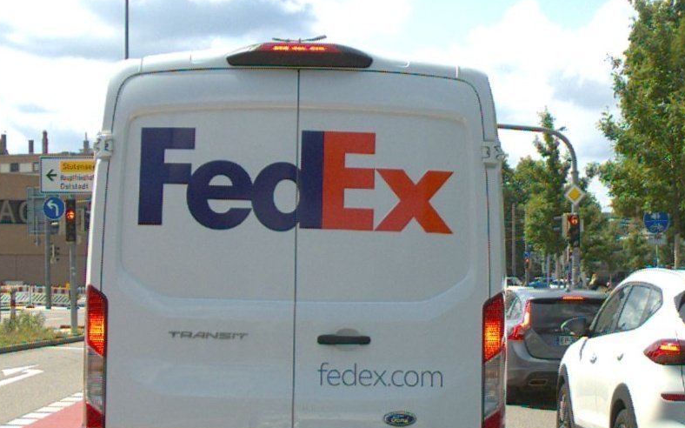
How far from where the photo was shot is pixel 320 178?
6294 millimetres

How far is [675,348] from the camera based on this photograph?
901 centimetres

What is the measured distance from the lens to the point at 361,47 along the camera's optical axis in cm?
629

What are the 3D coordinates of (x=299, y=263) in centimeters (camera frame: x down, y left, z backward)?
(21, 19, -625)

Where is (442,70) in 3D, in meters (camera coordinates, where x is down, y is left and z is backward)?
(-0.62, -0.46, -6.42)

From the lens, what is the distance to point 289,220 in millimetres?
6240

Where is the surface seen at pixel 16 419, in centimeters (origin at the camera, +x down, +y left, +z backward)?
(211, 352, -1504)

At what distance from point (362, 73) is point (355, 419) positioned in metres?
1.47

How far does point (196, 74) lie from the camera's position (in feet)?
21.0

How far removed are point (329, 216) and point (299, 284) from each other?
12.5 inches

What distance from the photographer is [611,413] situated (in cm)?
1041

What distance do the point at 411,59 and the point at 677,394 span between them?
3557mm

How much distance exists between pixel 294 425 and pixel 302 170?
3.56 ft

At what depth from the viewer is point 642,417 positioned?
9117 mm

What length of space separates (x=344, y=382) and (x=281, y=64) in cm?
139

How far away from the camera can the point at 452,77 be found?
6.44 meters

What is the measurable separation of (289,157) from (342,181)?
10.0 inches

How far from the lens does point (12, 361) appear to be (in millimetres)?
24688
